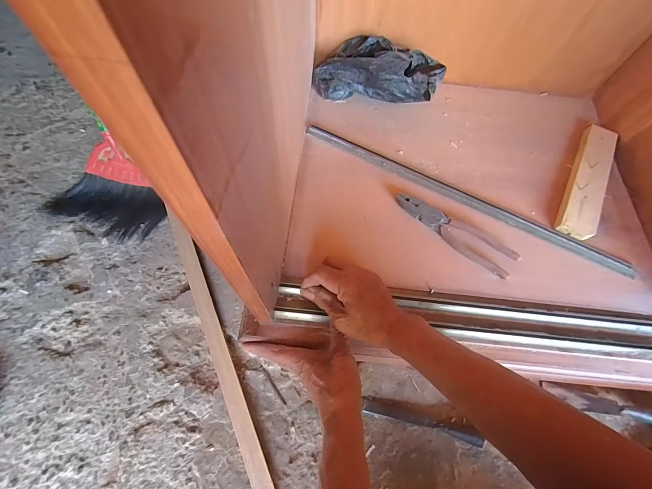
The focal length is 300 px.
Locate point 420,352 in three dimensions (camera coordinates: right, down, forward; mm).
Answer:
(100, 114, 318)

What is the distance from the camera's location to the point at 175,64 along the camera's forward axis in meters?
0.098

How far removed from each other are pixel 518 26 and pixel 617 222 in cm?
37.1

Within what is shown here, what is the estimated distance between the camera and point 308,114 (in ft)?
1.842

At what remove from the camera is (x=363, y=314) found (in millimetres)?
345

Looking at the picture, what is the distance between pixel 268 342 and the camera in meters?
0.404

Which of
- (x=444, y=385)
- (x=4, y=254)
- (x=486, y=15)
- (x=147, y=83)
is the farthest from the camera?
(x=4, y=254)

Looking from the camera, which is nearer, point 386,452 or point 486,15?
point 386,452

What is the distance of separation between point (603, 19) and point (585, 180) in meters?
0.271

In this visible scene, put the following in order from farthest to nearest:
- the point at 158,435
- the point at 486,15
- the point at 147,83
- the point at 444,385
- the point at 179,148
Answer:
the point at 486,15 → the point at 158,435 → the point at 444,385 → the point at 179,148 → the point at 147,83

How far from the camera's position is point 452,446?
18.31 inches

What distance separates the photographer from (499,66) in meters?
0.583

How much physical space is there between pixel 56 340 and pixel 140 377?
16.7 centimetres

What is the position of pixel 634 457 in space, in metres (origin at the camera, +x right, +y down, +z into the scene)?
(0.222, 0.153, 0.217)

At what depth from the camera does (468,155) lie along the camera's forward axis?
1.780 ft

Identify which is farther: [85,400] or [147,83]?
[85,400]

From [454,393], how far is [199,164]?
1.015ft

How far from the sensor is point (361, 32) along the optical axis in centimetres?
55.1

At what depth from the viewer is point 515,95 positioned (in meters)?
0.613

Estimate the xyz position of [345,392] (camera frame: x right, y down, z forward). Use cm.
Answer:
(2.2, 16.7, 34.1)

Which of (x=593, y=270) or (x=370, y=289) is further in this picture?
(x=593, y=270)

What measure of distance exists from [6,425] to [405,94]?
2.700ft

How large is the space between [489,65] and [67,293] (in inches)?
35.11
